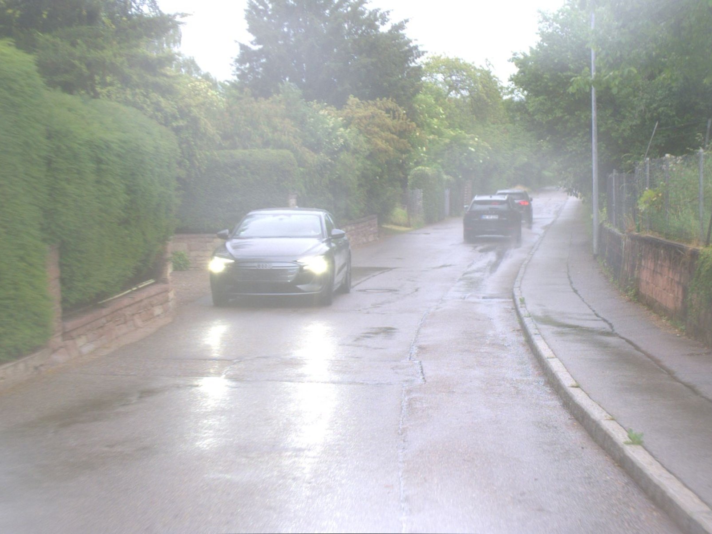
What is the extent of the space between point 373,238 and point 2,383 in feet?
103

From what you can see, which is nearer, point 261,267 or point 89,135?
point 89,135

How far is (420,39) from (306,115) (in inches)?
477

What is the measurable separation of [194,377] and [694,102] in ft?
80.0

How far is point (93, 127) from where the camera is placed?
15.0 m

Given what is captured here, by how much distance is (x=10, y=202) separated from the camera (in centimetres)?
1247

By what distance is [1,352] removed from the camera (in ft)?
41.0

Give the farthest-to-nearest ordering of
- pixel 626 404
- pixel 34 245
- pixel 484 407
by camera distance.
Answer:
pixel 34 245 > pixel 484 407 > pixel 626 404

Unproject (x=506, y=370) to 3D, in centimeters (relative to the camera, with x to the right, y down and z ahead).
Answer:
(150, 103, 1529)

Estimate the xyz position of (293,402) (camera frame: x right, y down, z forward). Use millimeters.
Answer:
(-521, 1121, 12671)

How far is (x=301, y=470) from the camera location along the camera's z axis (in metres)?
9.48

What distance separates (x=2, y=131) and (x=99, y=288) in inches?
142

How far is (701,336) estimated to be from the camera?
16.9 metres

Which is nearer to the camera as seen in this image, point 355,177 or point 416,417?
point 416,417

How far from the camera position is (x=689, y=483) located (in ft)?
27.4

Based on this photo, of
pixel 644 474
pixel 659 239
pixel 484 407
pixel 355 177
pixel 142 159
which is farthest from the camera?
pixel 355 177

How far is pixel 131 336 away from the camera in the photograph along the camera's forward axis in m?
17.9

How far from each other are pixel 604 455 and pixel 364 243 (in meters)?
31.5

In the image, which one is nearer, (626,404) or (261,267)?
(626,404)

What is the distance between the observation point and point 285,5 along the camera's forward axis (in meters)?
46.6

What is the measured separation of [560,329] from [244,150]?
16.1 meters

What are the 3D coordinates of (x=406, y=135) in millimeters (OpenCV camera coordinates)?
(1483, -3843, 44686)

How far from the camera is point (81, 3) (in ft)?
76.5
